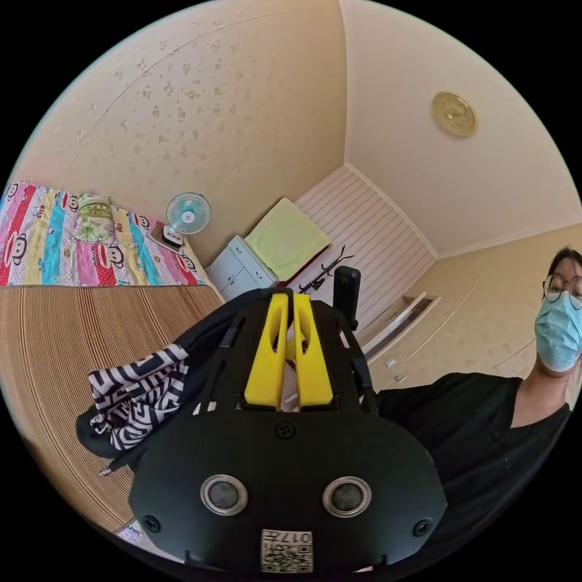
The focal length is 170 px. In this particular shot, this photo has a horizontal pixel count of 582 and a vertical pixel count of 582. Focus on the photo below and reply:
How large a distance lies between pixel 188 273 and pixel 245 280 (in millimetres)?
1062

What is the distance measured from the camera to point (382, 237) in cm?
248.9

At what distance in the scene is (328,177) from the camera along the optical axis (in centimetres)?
254.8

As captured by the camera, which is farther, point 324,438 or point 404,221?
point 404,221

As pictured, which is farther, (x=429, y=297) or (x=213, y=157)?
(x=429, y=297)

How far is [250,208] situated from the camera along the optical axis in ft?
6.656

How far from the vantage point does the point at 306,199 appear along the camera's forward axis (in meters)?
2.601

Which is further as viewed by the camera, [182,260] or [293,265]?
[293,265]

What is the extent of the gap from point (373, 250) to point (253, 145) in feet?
7.277

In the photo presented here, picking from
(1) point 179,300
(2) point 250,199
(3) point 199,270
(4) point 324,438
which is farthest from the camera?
(2) point 250,199

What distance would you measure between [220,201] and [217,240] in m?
0.609

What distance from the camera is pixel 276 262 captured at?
7.510 feet

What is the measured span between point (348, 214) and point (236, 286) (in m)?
2.094

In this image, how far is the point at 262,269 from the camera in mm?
2153

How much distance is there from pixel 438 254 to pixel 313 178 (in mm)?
2526

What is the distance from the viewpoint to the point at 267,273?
2.143 metres

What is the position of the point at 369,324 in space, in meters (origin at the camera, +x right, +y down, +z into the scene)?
(1.180, 0.437, 2.517)

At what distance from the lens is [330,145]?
185.9 cm

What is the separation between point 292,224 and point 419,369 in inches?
87.27

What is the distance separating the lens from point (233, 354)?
0.076 metres

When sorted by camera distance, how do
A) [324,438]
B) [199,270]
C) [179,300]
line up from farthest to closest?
[199,270] → [179,300] → [324,438]

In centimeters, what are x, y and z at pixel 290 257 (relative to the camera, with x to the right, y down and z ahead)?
(-5.1, -52.2, 226.3)

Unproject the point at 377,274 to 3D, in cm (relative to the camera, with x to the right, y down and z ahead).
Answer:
(131.6, -34.7, 251.4)
